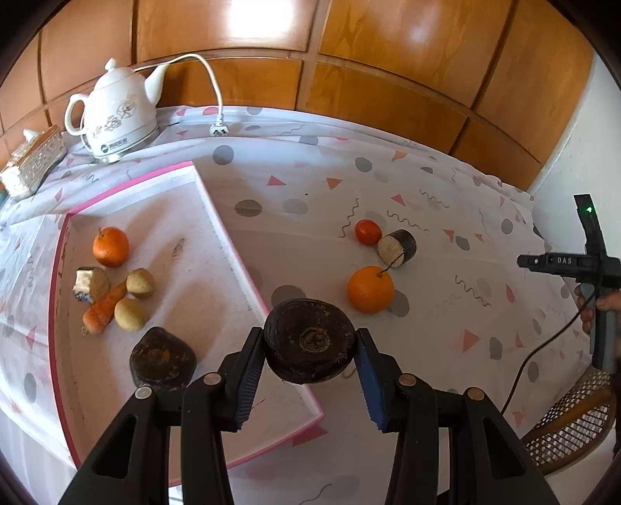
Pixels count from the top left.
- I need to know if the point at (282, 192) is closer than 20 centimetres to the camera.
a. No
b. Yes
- a
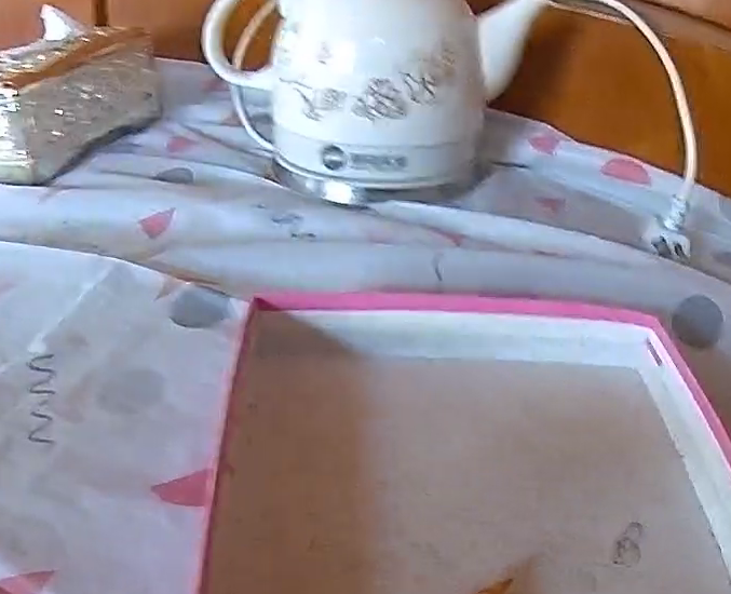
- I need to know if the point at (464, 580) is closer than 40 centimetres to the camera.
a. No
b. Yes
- b
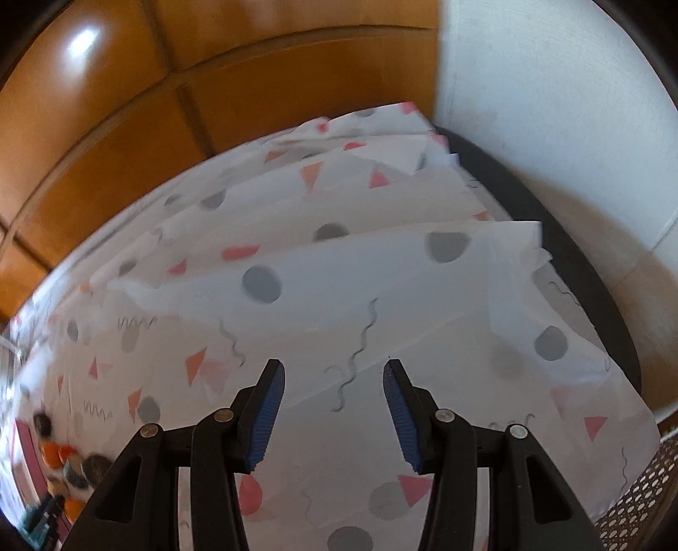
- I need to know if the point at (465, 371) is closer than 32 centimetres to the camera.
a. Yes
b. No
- a
